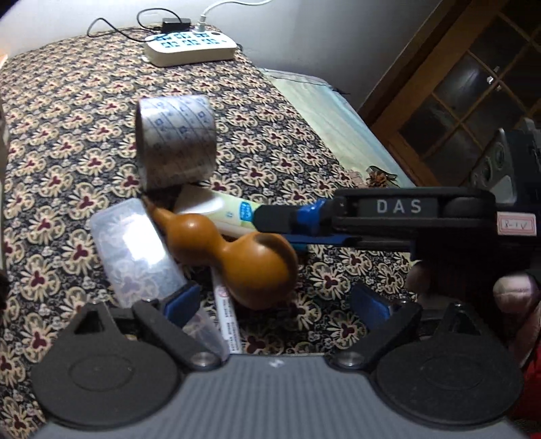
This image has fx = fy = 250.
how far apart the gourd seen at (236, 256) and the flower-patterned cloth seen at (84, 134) I'd say 237 mm.
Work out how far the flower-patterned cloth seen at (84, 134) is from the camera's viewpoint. The flower-patterned cloth seen at (84, 134) sits about 210 mm away.
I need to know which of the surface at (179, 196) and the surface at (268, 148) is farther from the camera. Farther: the surface at (268, 148)
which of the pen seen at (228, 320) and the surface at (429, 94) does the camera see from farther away The surface at (429, 94) is farther.
